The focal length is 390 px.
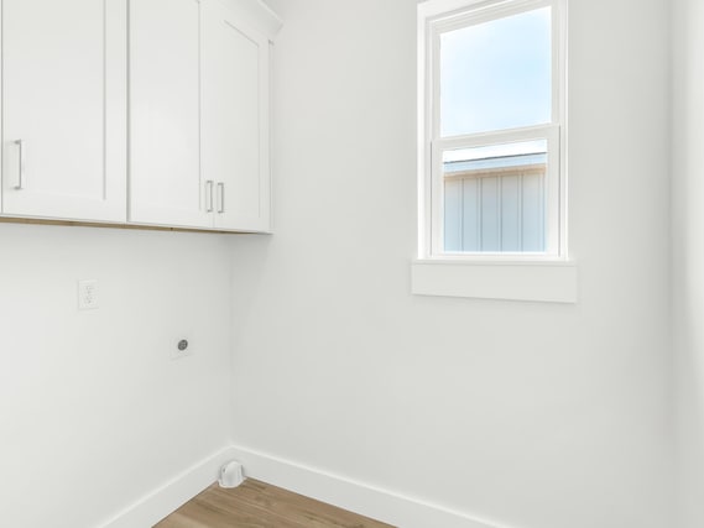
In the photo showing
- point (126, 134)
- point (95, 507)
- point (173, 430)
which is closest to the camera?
point (126, 134)

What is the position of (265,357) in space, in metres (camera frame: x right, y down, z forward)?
(-0.46, 0.50, 2.11)

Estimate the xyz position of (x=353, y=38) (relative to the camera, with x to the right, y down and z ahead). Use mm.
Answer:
(7, -1054, 1839)

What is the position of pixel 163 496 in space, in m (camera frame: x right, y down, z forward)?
(-0.87, 1.08, 1.84)

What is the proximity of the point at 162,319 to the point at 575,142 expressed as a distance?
1.90 meters

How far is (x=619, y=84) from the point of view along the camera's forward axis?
1361 millimetres

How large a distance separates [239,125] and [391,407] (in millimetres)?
1478

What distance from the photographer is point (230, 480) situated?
2048 millimetres

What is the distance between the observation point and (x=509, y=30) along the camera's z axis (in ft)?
5.36

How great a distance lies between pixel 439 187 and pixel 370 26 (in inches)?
31.7

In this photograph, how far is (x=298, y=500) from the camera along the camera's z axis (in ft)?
6.36

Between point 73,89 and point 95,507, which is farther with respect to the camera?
point 95,507

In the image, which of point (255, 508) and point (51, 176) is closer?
point (51, 176)

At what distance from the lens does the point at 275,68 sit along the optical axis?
204 centimetres

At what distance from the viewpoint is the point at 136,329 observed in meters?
1.75

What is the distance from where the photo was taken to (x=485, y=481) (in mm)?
1612

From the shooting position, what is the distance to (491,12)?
1642mm

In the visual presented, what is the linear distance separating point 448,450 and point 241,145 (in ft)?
5.43

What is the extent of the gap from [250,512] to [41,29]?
2.00 metres

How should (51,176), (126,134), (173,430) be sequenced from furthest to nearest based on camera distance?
(173,430) → (126,134) → (51,176)

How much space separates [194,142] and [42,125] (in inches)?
21.4

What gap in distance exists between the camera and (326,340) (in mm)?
1937

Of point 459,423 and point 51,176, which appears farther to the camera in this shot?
point 459,423
